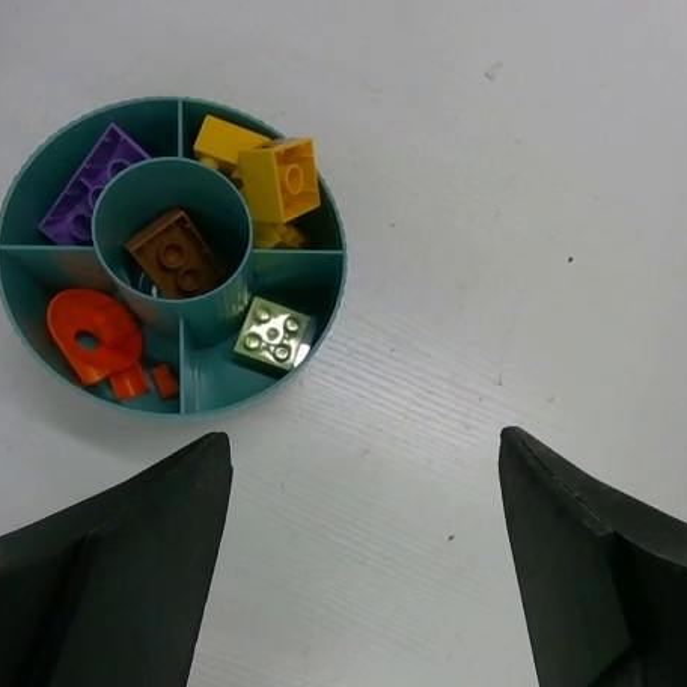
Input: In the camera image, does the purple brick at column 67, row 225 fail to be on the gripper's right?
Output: Yes
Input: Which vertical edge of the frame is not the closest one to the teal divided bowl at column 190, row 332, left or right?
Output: Right
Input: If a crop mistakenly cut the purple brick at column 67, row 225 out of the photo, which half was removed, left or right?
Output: Left
